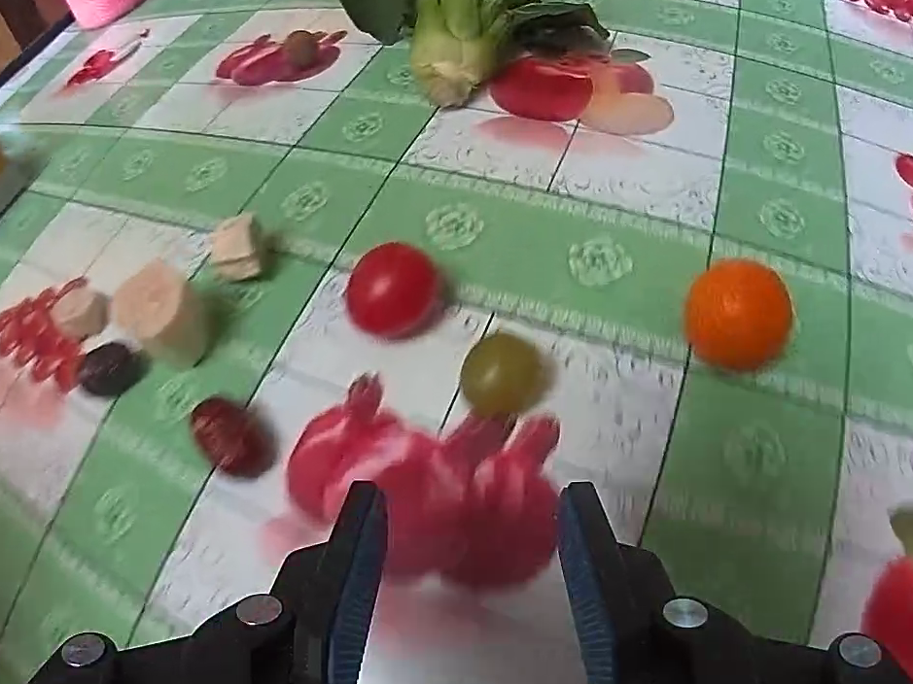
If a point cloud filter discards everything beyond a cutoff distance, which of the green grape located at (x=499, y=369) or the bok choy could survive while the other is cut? the green grape
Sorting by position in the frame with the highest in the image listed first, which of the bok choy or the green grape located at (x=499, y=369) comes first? the bok choy
